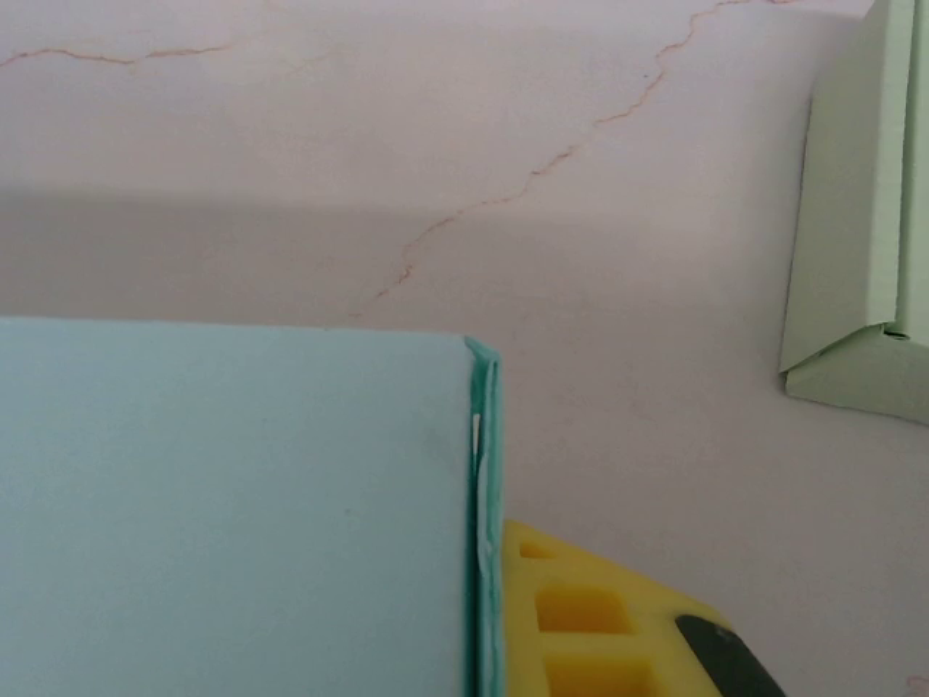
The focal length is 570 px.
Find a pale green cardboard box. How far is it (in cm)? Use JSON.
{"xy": [857, 333], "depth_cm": 12.4}
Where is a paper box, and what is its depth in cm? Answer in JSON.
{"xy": [247, 511], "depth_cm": 5.1}
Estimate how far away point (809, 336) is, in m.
0.143
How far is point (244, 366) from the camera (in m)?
0.056
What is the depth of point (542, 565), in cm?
7.5
